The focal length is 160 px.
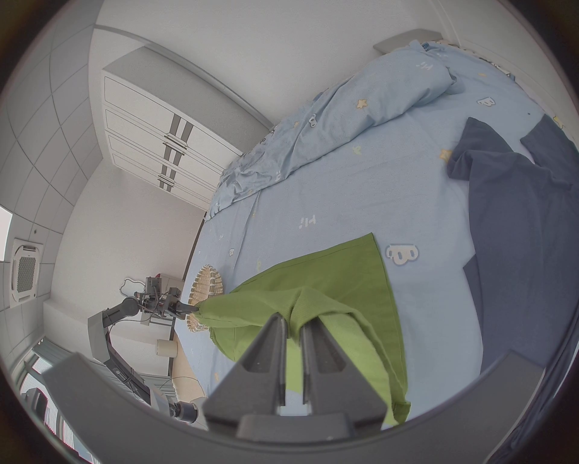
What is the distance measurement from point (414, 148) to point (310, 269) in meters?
0.337

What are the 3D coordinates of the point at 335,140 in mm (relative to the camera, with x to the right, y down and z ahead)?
(137, -268, 409)

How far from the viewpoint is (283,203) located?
0.500 meters

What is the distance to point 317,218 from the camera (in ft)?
1.212

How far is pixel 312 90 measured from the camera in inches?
39.91

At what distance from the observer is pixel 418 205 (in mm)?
212

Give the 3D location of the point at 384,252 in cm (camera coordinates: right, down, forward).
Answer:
(15.7, 3.3, 23.2)

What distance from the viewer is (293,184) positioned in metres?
0.505

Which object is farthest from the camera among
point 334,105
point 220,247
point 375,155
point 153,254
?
point 153,254

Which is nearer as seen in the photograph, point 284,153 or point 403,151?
point 403,151

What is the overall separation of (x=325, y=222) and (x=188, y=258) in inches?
142.16

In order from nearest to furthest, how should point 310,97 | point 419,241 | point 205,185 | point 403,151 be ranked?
point 419,241 → point 403,151 → point 310,97 → point 205,185

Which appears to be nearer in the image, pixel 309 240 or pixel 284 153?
pixel 309 240

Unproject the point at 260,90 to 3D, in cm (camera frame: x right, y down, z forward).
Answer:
(-25.3, -124.8, 107.0)

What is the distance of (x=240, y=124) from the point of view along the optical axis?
1.202 m

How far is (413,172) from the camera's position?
0.234 m

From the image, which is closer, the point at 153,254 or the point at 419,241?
the point at 419,241

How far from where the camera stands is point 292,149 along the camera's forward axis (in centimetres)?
51.9

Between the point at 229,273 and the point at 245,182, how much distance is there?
1.451 feet

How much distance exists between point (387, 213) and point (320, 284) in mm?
180

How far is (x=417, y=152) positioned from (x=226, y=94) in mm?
1641

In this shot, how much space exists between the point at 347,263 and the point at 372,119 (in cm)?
37.4

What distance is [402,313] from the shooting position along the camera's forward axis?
177 millimetres
